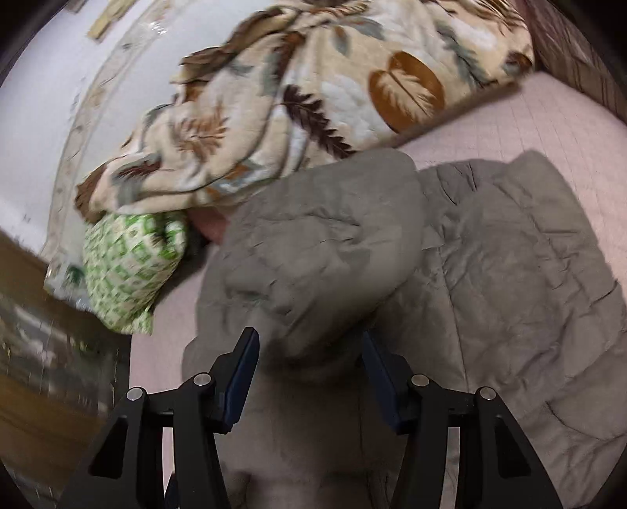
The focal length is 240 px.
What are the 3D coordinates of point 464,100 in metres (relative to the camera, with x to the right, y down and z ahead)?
(0.233, -0.257, 0.239)

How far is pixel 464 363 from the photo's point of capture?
116 millimetres

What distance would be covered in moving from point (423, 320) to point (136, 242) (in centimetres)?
43.8

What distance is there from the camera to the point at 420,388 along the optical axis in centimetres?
6.9

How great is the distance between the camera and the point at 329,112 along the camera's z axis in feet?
0.956

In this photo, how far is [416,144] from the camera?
306 mm

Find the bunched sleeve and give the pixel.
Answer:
(321, 250)

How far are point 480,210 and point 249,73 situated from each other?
14.92 inches

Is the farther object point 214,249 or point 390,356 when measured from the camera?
point 214,249

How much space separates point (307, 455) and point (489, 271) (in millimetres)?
176

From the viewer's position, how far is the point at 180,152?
0.317 metres

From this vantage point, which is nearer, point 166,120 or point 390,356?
point 390,356

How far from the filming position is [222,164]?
331 mm

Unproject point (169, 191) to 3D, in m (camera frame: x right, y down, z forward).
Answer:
(-0.233, -0.130, 0.336)

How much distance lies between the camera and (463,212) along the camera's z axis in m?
0.166

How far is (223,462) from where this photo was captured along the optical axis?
17.9 centimetres

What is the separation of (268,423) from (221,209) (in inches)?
14.13

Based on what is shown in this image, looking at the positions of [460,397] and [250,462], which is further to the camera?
[250,462]
